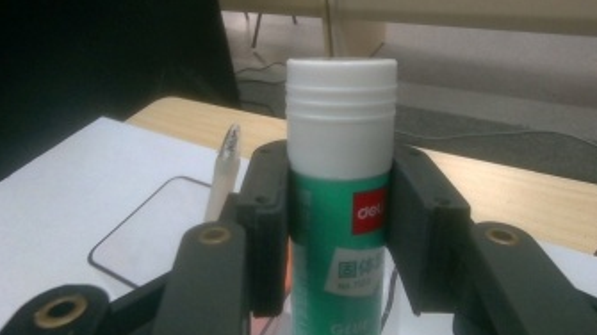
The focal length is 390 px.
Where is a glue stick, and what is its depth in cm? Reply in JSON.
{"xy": [341, 89], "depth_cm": 6.9}
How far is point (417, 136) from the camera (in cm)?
150.0
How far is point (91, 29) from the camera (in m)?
1.05
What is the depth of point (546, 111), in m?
1.52
